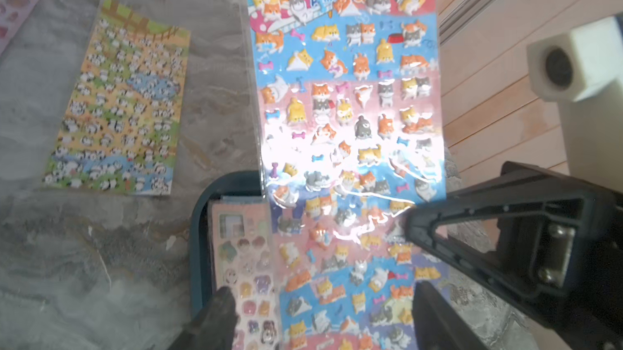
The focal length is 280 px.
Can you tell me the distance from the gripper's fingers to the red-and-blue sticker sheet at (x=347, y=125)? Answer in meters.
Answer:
Approximately 0.069 meters.
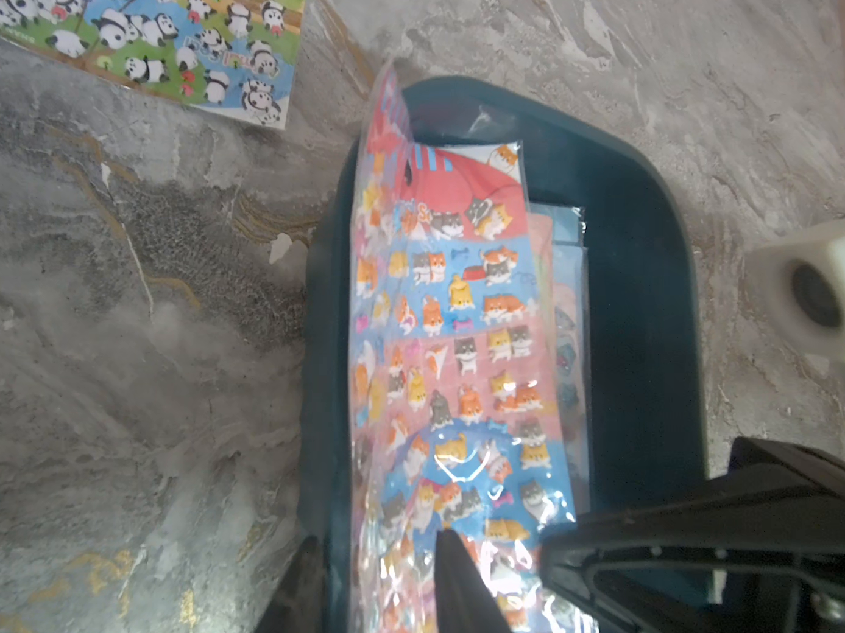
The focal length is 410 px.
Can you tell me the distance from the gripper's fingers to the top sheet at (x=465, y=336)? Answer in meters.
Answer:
Approximately 0.075 meters.
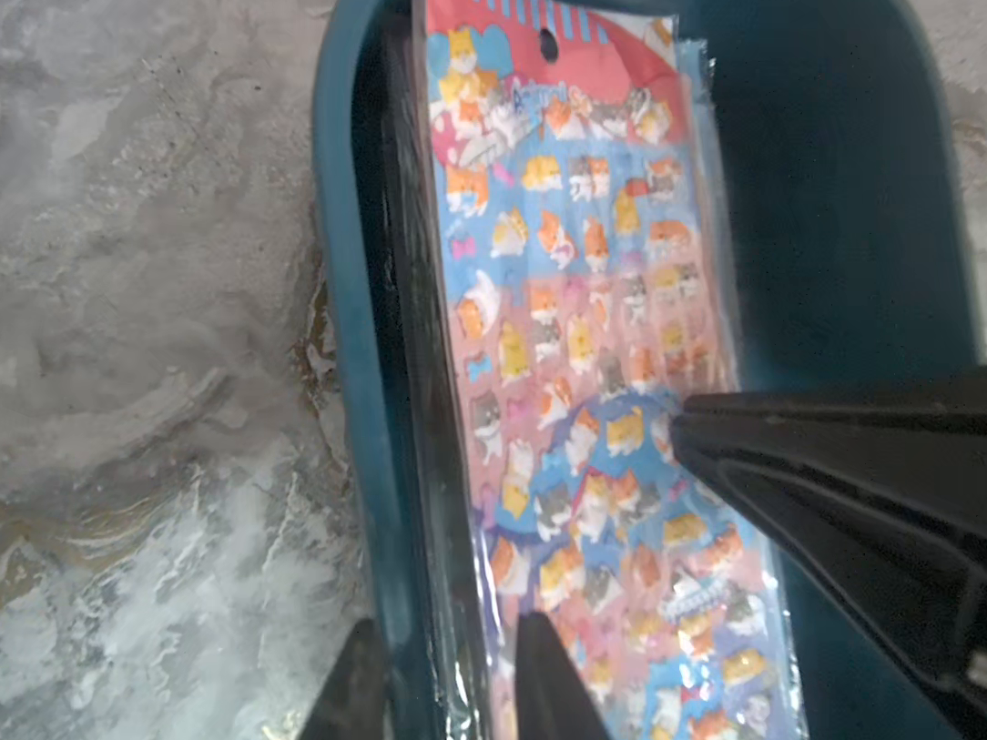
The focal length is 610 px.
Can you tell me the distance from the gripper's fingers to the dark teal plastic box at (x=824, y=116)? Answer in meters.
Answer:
Approximately 0.153 meters.
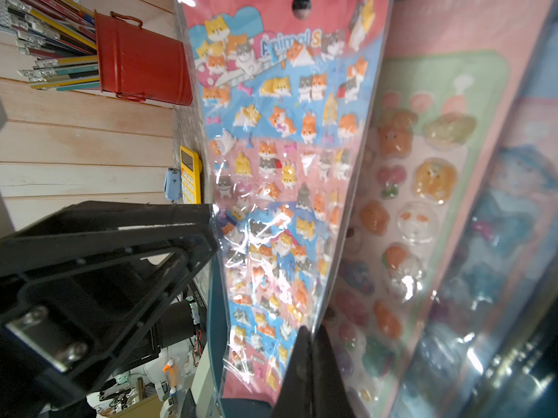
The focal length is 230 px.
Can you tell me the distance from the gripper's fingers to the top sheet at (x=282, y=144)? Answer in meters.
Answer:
Approximately 0.080 meters.
